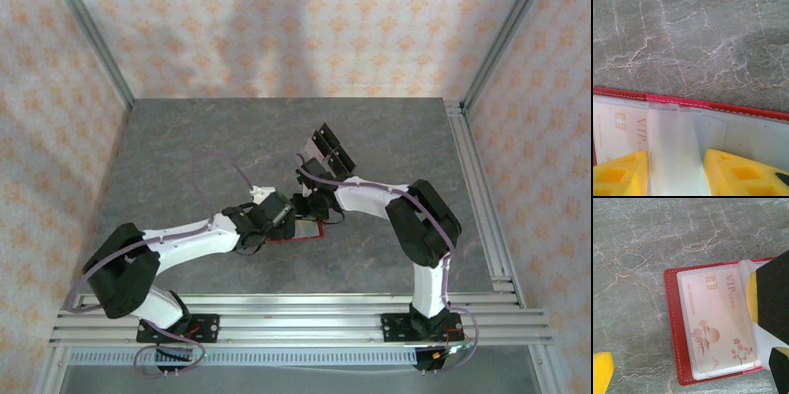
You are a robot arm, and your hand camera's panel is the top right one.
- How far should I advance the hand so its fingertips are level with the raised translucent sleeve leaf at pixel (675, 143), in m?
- approx. 0.005 metres
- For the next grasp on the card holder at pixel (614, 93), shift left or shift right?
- left
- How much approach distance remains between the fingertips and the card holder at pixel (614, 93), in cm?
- approx. 3.7 centimetres
